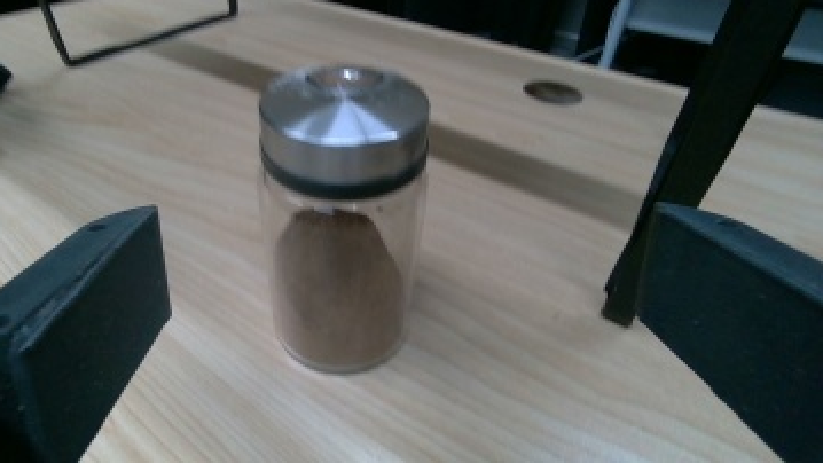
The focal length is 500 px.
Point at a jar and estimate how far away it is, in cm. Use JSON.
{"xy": [342, 113], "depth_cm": 16.2}
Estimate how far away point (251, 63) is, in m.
0.485
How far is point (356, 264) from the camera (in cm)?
17.8
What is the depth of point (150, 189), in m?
0.314
